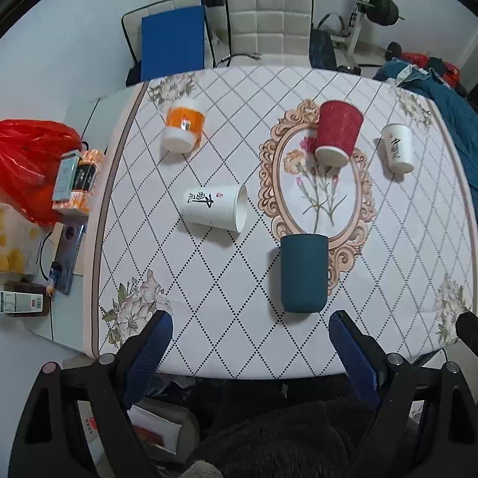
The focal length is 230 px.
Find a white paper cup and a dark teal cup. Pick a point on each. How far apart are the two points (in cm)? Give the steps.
White paper cup: pixel (218, 206), depth ≈ 30.2 cm
Dark teal cup: pixel (303, 253), depth ≈ 29.0 cm
Difference across the image ≈ 13.0 cm
Depth difference = 30.2 - 29.0 = 1.2 cm
Distance = √(difference across the image² + depth difference²) = √(13.0² + 1.2²) = 13.1 cm
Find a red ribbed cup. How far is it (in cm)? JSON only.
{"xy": [340, 120], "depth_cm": 31.0}
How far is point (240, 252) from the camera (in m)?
0.353
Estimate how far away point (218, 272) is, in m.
0.349
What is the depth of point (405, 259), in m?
0.339
